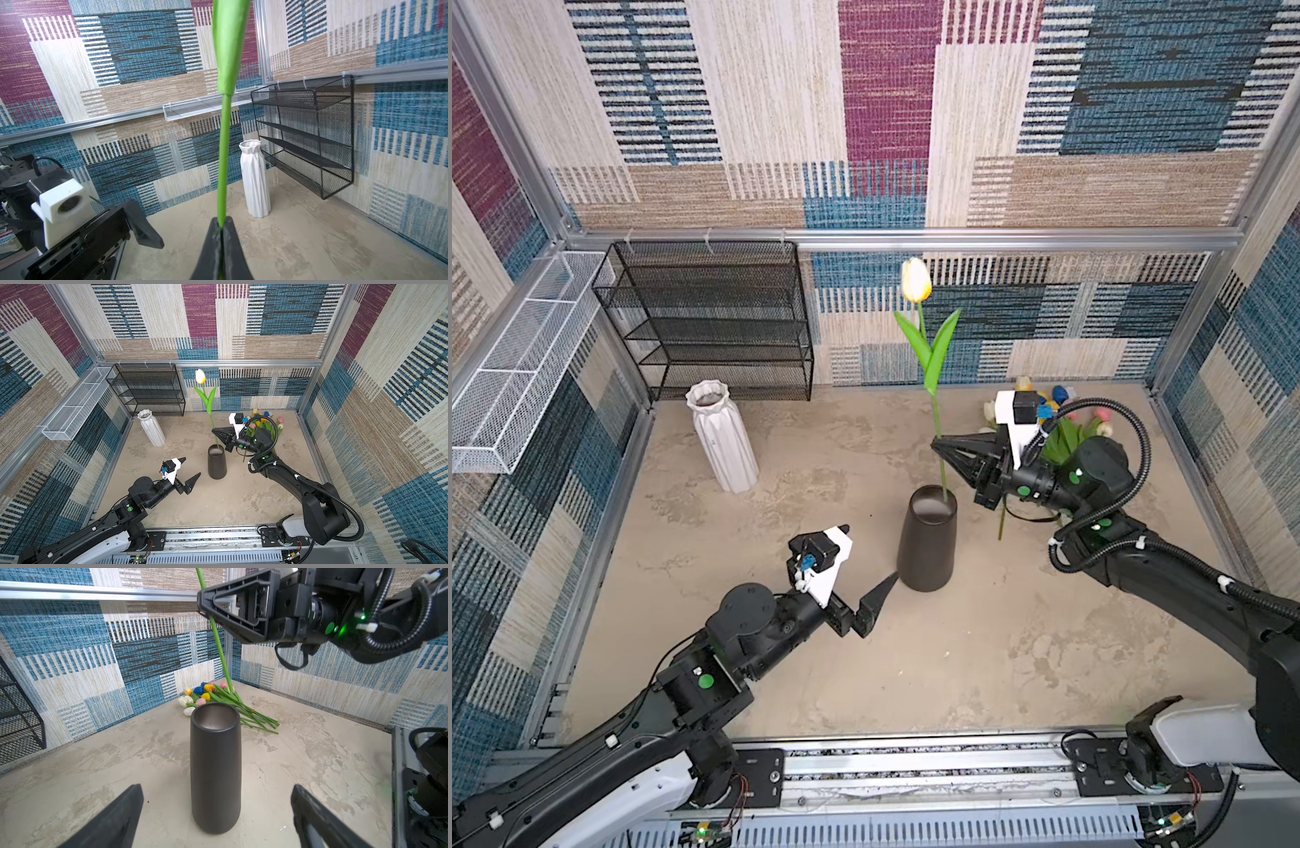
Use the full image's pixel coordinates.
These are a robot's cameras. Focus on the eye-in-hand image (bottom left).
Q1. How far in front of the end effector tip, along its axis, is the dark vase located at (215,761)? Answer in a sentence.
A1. The axial distance from the jaws to the dark vase located at (215,761) is 0.092 m.

